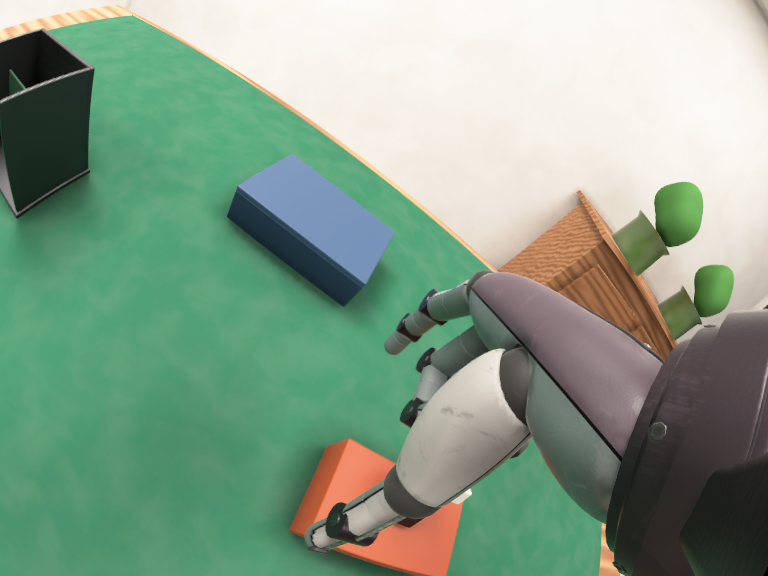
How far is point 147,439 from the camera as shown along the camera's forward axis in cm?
18.8

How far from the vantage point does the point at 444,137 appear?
176.1 centimetres

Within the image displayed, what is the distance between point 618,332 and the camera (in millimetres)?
67

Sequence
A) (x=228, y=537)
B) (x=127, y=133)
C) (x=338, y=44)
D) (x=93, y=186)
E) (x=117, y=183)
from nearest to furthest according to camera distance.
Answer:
(x=228, y=537)
(x=93, y=186)
(x=117, y=183)
(x=127, y=133)
(x=338, y=44)

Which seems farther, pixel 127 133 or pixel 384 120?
pixel 384 120

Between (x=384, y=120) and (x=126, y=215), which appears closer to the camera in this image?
(x=126, y=215)

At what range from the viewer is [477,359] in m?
0.09

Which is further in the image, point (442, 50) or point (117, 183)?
point (442, 50)

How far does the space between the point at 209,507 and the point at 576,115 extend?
2.07 meters

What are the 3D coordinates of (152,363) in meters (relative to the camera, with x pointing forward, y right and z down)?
(0.222, -0.195, 0.064)

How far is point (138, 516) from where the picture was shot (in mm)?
149

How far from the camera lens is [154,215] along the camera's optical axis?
0.958ft

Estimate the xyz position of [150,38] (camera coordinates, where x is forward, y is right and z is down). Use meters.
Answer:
(0.456, -0.538, -0.575)

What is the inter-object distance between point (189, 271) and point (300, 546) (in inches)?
10.87

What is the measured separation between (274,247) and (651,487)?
37.4cm

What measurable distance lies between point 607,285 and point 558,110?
0.99 metres

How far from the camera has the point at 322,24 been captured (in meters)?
1.49

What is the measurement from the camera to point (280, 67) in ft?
5.63

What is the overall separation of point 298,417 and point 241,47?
2418mm

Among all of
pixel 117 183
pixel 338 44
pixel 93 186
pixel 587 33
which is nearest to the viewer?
pixel 93 186

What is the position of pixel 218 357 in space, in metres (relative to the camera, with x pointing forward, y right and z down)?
(0.264, -0.149, 0.062)

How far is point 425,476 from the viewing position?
8.4 centimetres

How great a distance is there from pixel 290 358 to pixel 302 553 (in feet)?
0.61
